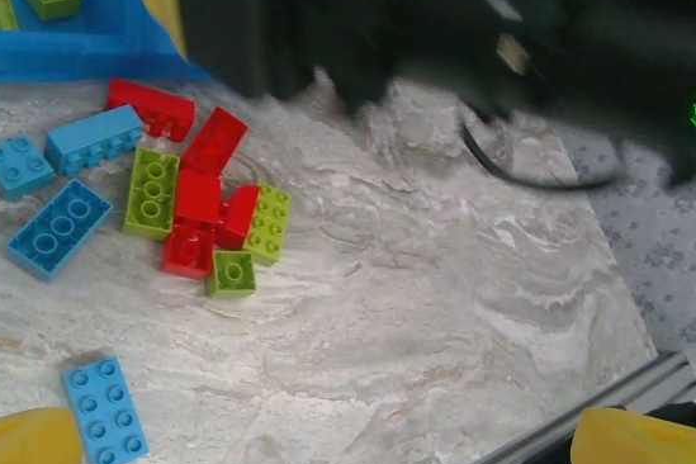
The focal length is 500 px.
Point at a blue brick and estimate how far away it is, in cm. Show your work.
Position in the image: (42, 247)
Edge pixels: (23, 268), (93, 192)
Size in the image = √((93 - 23)² + (268 - 192)²) = 103 px
Physical size ≈ 6.7 cm
Depth = focal length · physical size / size in the image = 500 · 6.7 / 103 = 32.5 cm
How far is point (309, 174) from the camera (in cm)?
47.1
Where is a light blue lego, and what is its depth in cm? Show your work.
Position in the image: (79, 143)
Edge pixels: (47, 159), (141, 120)
Size in the image = √((141 - 47)² + (159 - 120)²) = 102 px
Physical size ≈ 6.9 cm
Depth = focal length · physical size / size in the image = 500 · 6.9 / 102 = 33.8 cm
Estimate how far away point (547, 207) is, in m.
0.664
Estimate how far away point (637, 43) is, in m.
0.129
